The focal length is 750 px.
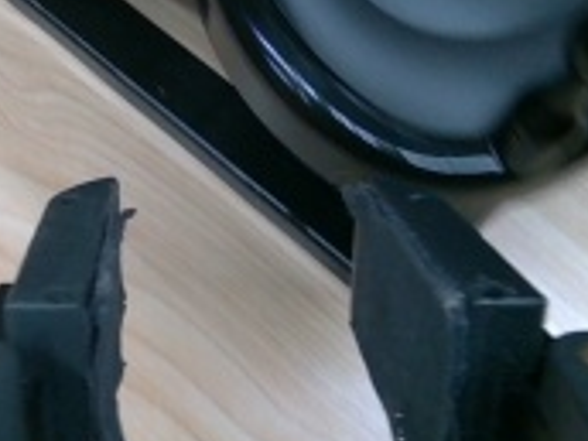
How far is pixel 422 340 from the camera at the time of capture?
82mm

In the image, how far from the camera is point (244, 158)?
27.6cm

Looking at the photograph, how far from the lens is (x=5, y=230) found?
0.860 feet

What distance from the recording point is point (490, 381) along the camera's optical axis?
0.253 feet

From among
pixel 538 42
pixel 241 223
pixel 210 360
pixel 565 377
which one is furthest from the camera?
pixel 241 223

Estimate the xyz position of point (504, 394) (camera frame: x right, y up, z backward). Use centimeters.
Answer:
(2.0, -1.7, -7.8)

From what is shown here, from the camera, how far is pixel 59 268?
7.6 cm

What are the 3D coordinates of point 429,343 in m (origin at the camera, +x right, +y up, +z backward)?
(0.013, -0.013, -0.080)

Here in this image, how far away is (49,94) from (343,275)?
13.5 centimetres

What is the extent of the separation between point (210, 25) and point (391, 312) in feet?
0.430

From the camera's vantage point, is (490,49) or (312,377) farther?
(312,377)

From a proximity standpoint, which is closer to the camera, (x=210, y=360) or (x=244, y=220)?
(x=210, y=360)

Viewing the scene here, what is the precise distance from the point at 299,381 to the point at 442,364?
18.6 centimetres

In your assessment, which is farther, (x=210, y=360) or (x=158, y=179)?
(x=158, y=179)

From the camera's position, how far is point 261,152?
0.278 metres

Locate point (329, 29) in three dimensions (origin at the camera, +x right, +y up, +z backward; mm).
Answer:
(8, 48, -188)

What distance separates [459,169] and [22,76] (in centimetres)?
18.8

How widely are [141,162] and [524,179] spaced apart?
151 millimetres

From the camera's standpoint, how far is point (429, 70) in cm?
18.5

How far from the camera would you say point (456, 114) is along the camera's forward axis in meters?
0.183

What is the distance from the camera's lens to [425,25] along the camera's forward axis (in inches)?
7.33

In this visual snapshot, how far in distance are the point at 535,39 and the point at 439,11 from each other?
23 millimetres

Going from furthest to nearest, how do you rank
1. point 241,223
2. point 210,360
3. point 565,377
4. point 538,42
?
point 241,223
point 210,360
point 538,42
point 565,377
